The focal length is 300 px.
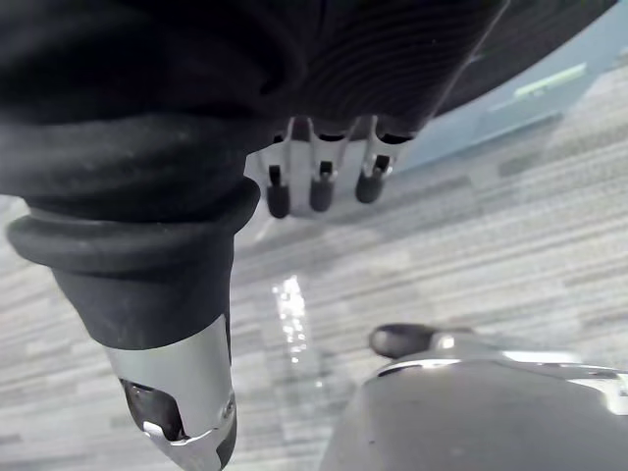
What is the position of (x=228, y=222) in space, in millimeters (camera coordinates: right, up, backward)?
(-16, 5, -62)

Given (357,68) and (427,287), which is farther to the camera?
(427,287)

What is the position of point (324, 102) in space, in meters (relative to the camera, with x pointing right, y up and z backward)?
(0.005, 0.038, -0.078)

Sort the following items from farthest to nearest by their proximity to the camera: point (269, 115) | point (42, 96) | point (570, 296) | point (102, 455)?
point (102, 455) > point (570, 296) > point (269, 115) > point (42, 96)

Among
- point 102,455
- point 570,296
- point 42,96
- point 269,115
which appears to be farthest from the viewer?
point 102,455

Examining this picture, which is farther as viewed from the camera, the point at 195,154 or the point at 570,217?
the point at 570,217

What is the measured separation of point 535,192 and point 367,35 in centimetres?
64.5

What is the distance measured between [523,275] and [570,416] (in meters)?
0.424

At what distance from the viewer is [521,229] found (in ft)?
1.808

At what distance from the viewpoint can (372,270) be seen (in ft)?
1.978

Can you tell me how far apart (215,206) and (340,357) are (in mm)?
583

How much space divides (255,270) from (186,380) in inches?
23.58

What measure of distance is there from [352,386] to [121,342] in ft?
1.933

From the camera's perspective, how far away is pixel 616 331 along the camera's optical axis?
19.15 inches

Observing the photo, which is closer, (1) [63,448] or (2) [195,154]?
(2) [195,154]

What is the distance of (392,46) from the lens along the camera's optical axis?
0.211 ft

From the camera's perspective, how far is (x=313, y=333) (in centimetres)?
61.2

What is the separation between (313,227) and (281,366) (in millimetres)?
303

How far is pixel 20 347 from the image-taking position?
86.4 cm

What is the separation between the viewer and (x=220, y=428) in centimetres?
10.0

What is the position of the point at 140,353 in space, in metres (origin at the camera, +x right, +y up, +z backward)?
(-0.036, -0.023, -0.065)

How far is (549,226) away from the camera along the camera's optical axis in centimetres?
54.1

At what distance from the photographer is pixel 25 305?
34.87 inches
